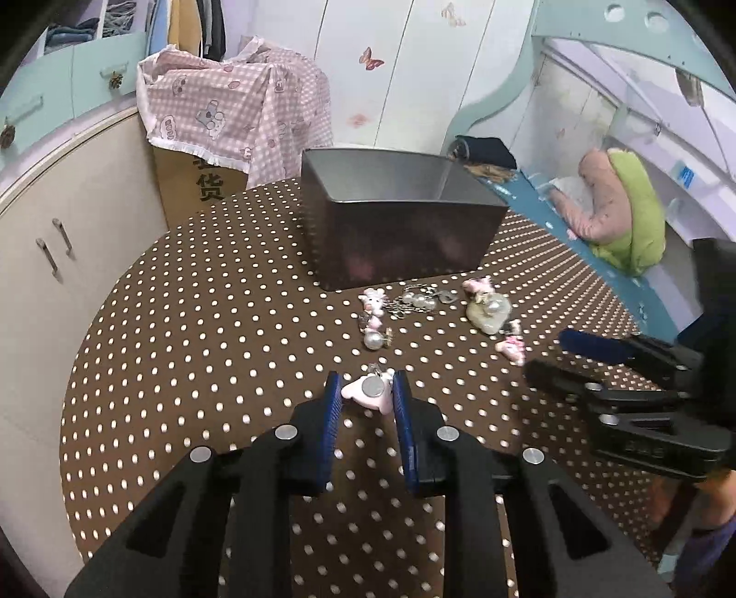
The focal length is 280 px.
Between the spot at pixel x=349, y=289 and the small pink charm at pixel x=368, y=391, the one lying at greater depth is the spot at pixel x=349, y=289.
The camera sees the spot at pixel x=344, y=79 at a depth of 109.1 cm.
Along the camera's viewing axis, the spot at pixel x=368, y=116 is 126.0 cm out.
The camera depth at the spot at pixel x=183, y=318 is 15.6 cm.
The distance from the camera to the spot at pixel x=339, y=225 is 15.4 cm.
